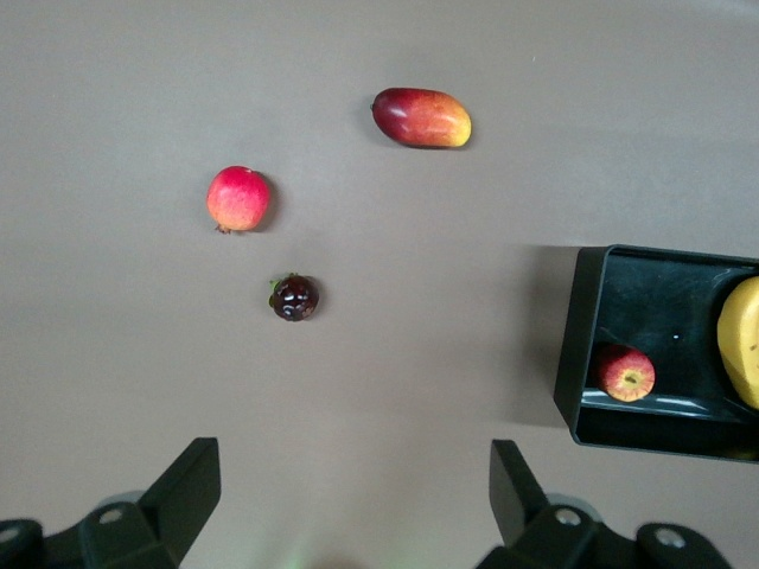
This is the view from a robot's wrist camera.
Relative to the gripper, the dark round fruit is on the left.
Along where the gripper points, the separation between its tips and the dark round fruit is 42 centimetres.
